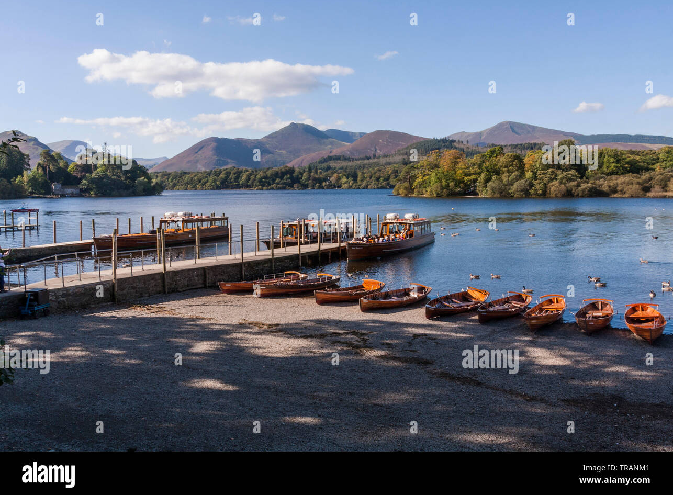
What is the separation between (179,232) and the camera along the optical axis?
2261 inches

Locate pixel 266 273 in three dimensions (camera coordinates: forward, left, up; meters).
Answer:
(34.99, 5.00, -1.88)

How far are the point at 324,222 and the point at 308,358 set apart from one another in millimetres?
42142

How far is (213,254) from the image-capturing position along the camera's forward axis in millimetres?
51266

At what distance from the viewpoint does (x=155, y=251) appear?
50666 millimetres

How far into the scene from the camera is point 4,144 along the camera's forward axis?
6.89 metres

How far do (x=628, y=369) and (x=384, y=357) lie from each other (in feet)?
26.1

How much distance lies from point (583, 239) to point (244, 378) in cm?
5383

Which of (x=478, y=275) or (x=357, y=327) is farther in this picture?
(x=478, y=275)

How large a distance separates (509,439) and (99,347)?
43.9 ft

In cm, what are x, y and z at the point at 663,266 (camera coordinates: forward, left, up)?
(3981, -2642, -150)

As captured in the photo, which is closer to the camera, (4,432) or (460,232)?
(4,432)

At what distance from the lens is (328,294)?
83.2ft

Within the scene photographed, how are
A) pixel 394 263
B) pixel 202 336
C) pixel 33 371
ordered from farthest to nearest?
pixel 394 263
pixel 202 336
pixel 33 371

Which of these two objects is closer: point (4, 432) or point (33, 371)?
point (4, 432)

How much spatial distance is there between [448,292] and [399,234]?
21.5 meters

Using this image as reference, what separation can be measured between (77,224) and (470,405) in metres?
81.4

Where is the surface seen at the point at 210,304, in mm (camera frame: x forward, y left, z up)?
(25067, 6406, -2891)

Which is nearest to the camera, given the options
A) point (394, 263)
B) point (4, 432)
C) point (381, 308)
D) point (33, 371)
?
point (4, 432)

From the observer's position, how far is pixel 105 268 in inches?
1579

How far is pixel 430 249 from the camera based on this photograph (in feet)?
175

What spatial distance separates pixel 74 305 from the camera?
2250 cm

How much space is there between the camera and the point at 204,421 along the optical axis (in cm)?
1127
